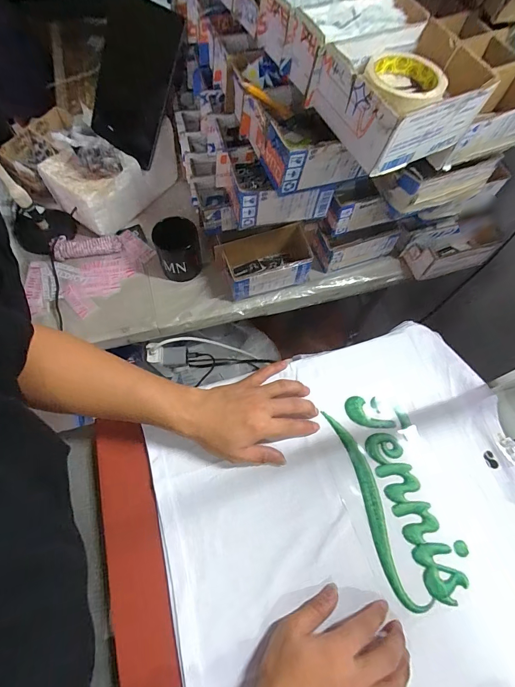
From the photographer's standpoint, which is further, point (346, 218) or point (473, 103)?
point (346, 218)

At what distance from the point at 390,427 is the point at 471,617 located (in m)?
0.21

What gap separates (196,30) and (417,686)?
942mm

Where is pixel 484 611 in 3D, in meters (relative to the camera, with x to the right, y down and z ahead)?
(0.248, 0.294, 0.394)

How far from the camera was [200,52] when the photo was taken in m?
0.58

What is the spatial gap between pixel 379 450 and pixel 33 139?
3.105 feet

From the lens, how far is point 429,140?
1.351 feet

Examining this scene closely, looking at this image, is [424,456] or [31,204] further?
[31,204]

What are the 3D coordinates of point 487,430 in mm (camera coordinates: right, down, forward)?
(315, 119, 486)

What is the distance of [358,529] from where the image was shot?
420 millimetres

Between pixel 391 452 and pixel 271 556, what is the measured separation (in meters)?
0.19

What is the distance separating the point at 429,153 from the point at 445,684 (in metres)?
0.59

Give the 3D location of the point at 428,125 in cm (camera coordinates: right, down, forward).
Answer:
(18.8, -24.0, 38.4)

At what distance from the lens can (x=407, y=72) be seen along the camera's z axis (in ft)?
1.42

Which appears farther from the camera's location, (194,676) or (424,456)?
(424,456)

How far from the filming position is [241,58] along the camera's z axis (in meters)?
0.49

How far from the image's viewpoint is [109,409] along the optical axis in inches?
15.33

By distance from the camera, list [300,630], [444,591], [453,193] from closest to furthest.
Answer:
[300,630], [444,591], [453,193]

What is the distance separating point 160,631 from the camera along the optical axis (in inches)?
15.29

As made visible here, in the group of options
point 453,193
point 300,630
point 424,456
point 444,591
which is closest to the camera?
point 300,630

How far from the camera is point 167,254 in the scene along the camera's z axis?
648 mm

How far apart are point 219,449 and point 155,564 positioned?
0.512 ft

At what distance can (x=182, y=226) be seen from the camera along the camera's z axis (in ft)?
2.13
